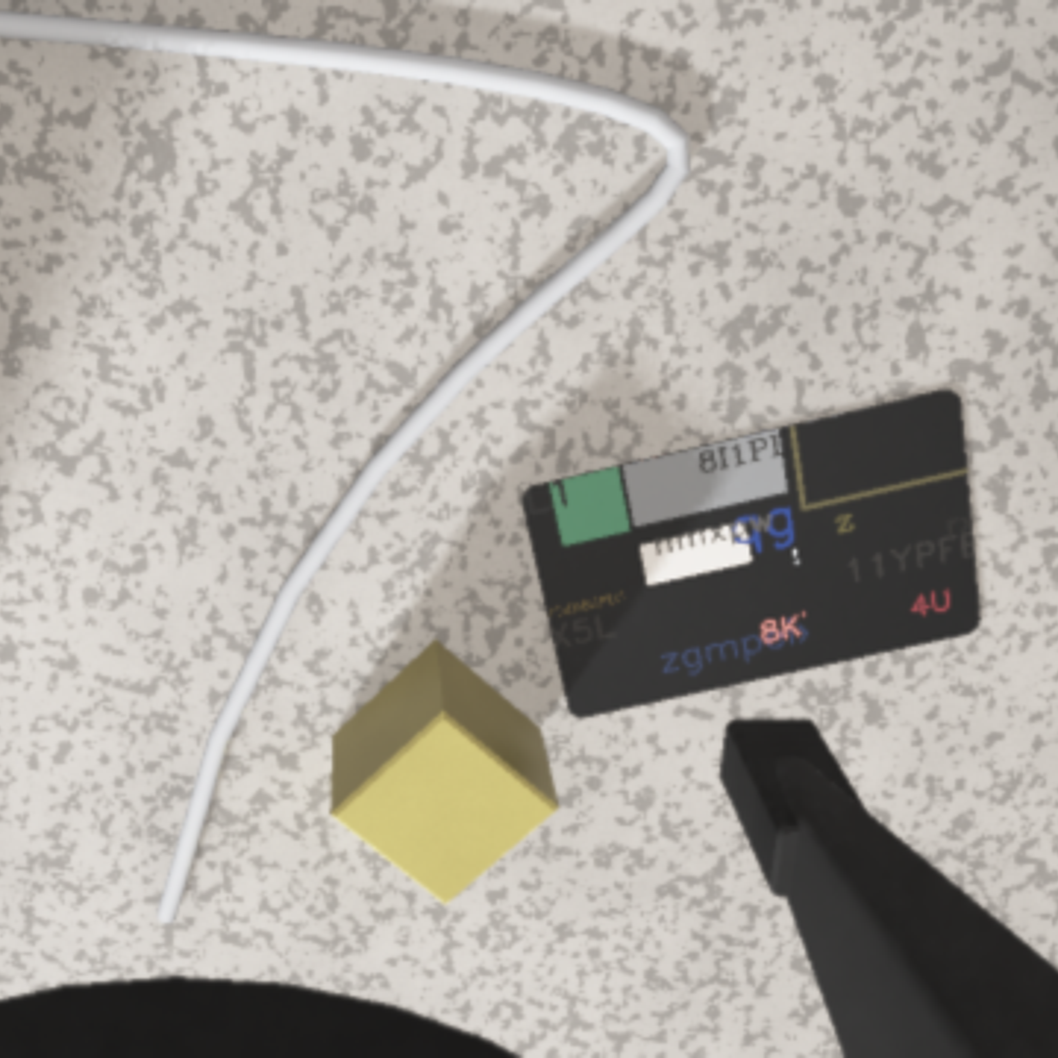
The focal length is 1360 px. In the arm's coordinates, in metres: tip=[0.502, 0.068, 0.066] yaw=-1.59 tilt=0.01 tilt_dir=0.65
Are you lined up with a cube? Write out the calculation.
Cube: at (442, 774)
Going straight down, the gripper lands at: (306, 446)
Offset right in the image ≈ 0.026 m
Offset up in the image ≈ -0.056 m
Image right, in the arm's axes = (cos(yaw), sin(yaw)) = (cos(-1.59), sin(-1.59)) = (-0.019, -1.000)
Image up, in the arm's axes = (-sin(yaw), cos(yaw)) = (1.000, -0.019)
Move = offset right · image right + offset up · image up = 0.026 · (-0.019, -1.000) + (-0.056) · (1.000, -0.019) = (-0.056, -0.025) m
New position = tip + move = (0.502, 0.068) + (-0.056, -0.025) = (0.446, 0.043) m
Length of the move = √((-0.056)² + (-0.025)²) = 0.061 m
Lined up (within 0.02 m)? 0.061 ≥ 0.02, so no
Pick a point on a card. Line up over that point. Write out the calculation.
Card: at (759, 553)
Going straight down, the gripper lands at: (306, 446)
Offset right in the image ≈ 0.091 m
Offset up in the image ≈ -0.023 m
Image right, in the arm's axes = (cos(yaw), sin(yaw)) = (cos(-1.59), sin(-1.59)) = (-0.019, -1.000)
Image up, in the arm's axes = (-sin(yaw), cos(yaw)) = (1.000, -0.019)
Move = offset right · image right + offset up · image up = 0.091 · (-0.019, -1.000) + (-0.023) · (1.000, -0.019) = (-0.025, -0.091) m
New position = tip + move = (0.502, 0.068) + (-0.025, -0.091) = (0.477, -0.023) m
Length of the move = √((-0.025)² + (-0.091)²) = 0.094 m
Already lined up (within 0.02 m)? 0.094 ≥ 0.02, so no
